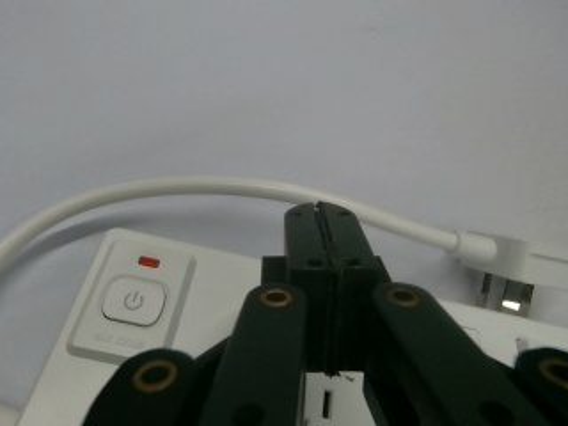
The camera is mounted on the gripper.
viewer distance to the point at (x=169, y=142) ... 19 cm.
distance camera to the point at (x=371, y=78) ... 24 cm.
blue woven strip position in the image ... Blue woven strip not visible.
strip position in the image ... (x=194, y=293)
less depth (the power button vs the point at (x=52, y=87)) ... The power button.
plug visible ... Y.
